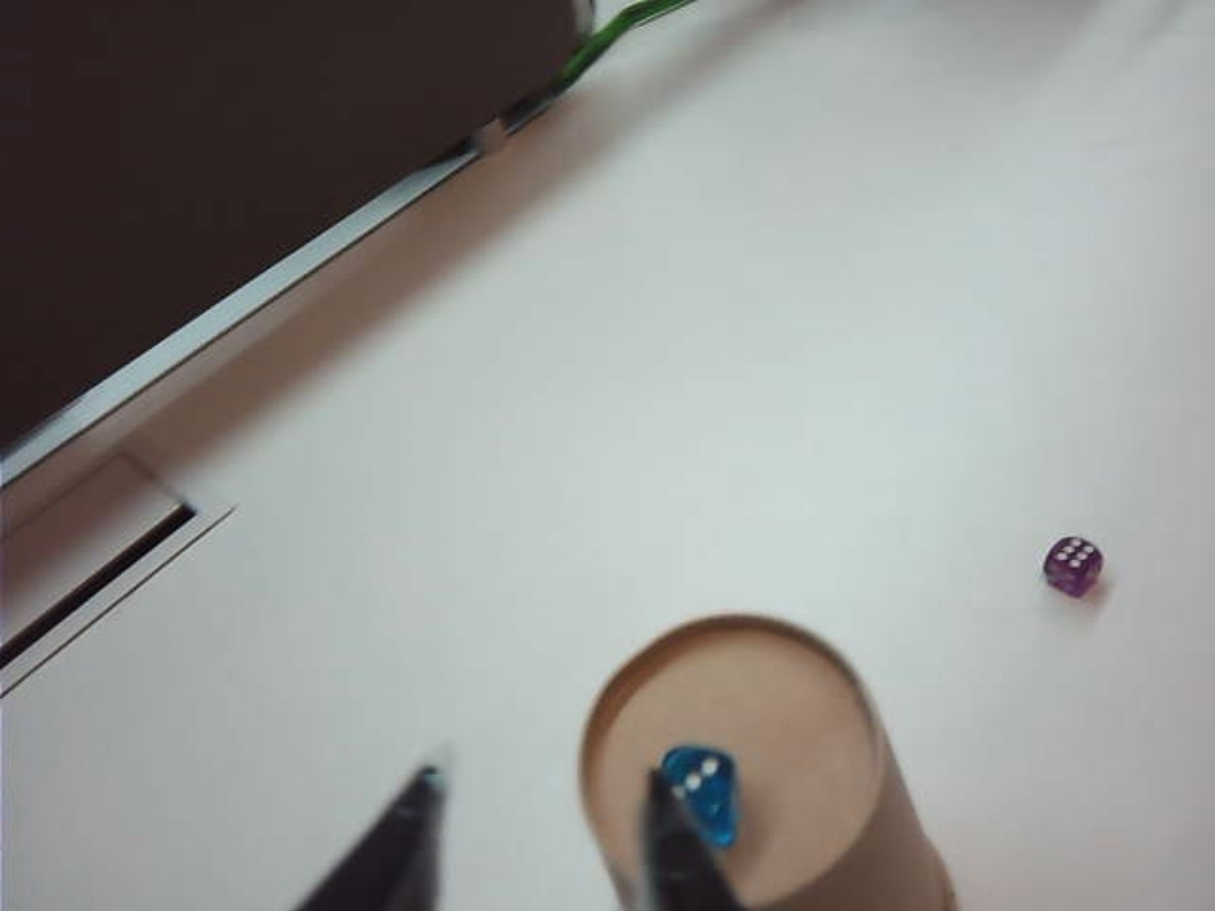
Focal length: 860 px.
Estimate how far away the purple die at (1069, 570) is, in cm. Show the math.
True span ≈ 1.5 cm
Opposite edges: (1060, 587), (1086, 541)
Apparent span = sqrt((1086 - 1060)^2 + (587 - 541)^2) = 53 px
Distance from the camera = focal length * true span / apparent span = 860 * 1.5 / 53 = 24.3 cm
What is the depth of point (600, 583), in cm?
30.2
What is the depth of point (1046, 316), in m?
0.340
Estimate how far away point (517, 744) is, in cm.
26.4
